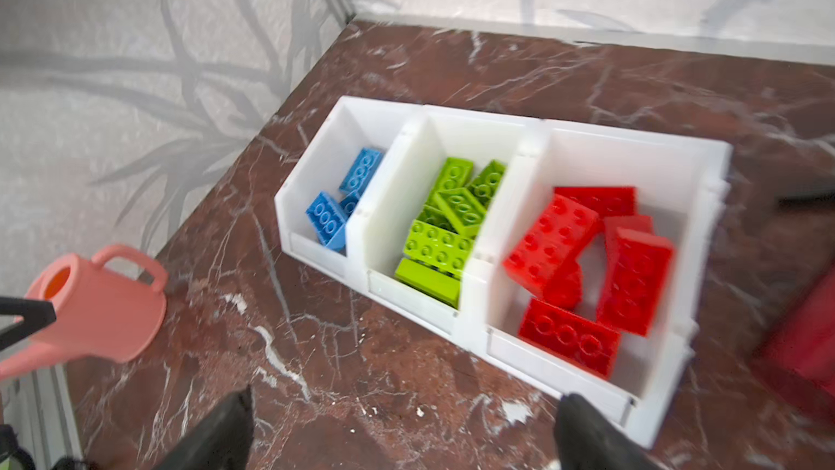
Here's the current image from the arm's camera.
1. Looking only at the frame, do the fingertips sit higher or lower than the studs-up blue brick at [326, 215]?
lower
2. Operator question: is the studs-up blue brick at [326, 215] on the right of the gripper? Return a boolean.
false
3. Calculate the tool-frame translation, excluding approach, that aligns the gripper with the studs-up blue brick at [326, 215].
left 0.074 m / down 0.110 m
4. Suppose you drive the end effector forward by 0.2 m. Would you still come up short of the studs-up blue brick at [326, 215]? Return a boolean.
true
